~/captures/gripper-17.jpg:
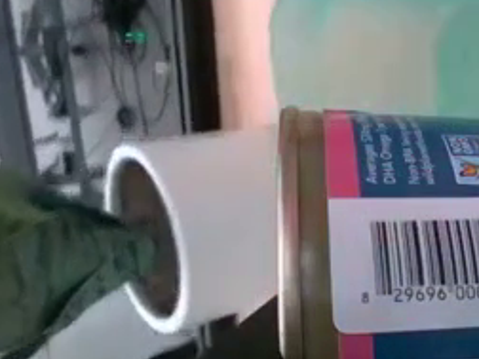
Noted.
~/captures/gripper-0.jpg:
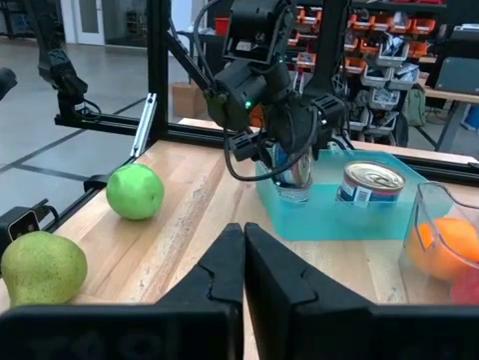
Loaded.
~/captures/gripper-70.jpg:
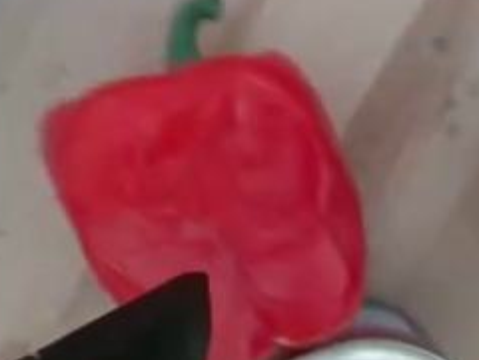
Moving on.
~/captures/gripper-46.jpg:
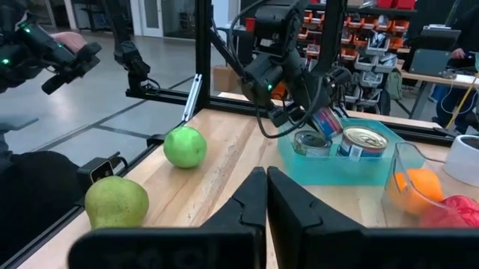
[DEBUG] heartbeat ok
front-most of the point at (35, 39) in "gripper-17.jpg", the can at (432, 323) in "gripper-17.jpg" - the can at (432, 323) in "gripper-17.jpg"
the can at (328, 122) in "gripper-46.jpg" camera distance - 46 centimeters
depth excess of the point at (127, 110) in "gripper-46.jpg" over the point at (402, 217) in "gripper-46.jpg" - 234 centimeters
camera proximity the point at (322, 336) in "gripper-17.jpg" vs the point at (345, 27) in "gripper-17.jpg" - the point at (322, 336) in "gripper-17.jpg"
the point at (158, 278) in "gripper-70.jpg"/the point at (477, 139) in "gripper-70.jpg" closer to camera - the point at (158, 278) in "gripper-70.jpg"
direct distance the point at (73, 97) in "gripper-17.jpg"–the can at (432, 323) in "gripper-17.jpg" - 303 centimeters
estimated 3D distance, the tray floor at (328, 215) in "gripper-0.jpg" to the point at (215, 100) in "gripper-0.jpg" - 22 centimeters
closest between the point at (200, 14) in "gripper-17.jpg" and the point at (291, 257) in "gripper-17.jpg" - the point at (291, 257) in "gripper-17.jpg"
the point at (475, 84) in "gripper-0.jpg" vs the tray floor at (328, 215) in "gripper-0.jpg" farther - the point at (475, 84) in "gripper-0.jpg"
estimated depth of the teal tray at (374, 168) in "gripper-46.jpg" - 46 centimeters
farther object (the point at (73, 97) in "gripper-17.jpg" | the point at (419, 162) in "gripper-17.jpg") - the point at (73, 97) in "gripper-17.jpg"
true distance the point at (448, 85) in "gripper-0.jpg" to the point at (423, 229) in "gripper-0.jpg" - 195 centimeters
